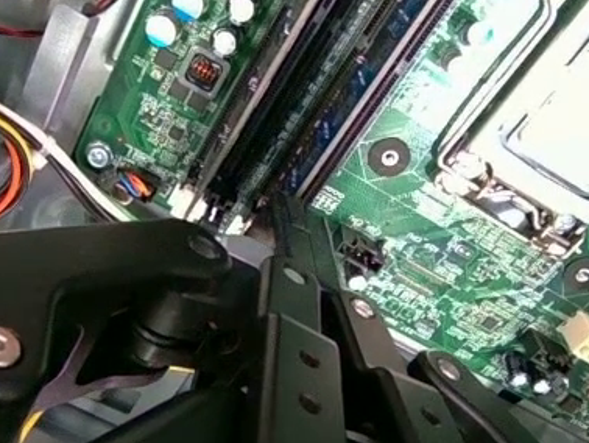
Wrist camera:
Along the camera's viewing axis, point (236,398) is 9 cm out.
In this photo, of point (398,429) and point (365,109), the more distant one is point (365,109).
From point (398,429) to point (13,166) it is 12 cm.
